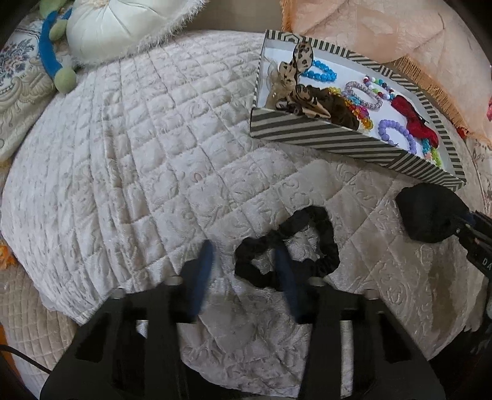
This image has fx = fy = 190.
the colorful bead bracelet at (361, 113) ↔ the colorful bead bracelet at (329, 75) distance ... 93 mm
